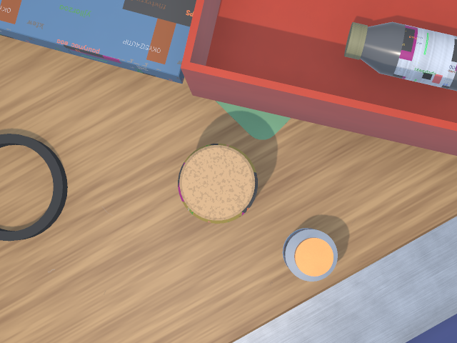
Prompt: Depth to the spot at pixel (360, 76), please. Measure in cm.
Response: 87.8 cm

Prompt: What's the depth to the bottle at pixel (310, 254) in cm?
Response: 78.2 cm

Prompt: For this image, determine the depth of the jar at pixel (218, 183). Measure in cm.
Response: 74.3 cm

